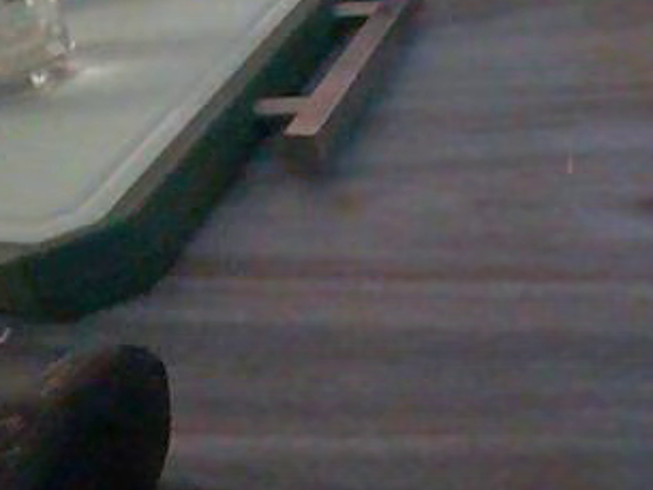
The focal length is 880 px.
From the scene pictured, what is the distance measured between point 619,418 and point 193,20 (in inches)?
9.45

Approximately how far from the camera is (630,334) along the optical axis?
7.71 inches

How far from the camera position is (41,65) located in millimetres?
311

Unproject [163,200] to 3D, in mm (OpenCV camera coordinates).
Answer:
(-43, -11, 242)

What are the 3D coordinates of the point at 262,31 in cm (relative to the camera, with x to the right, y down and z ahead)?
(-2.2, -7.6, 32.8)

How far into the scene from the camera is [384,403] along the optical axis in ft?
0.623

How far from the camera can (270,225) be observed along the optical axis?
0.833ft

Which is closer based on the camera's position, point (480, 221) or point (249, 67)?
point (480, 221)

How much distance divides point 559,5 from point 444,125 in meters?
0.109

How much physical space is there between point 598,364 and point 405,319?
0.048 metres

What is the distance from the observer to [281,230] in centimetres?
25.1

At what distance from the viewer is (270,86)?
0.302 m

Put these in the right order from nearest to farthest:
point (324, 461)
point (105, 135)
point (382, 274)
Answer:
point (324, 461)
point (382, 274)
point (105, 135)

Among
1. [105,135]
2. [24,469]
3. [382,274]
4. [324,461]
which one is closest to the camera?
[24,469]

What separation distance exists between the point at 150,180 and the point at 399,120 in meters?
0.091

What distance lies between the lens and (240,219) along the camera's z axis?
0.259 metres

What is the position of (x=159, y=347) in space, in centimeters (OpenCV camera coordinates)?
(-4.1, 2.6, 21.7)

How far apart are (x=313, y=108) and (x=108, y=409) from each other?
206mm

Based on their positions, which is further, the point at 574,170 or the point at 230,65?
the point at 230,65

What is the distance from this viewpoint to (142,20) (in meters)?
0.359

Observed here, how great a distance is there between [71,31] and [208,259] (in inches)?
6.42

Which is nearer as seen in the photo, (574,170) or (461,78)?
(574,170)

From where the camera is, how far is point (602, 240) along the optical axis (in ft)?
0.740
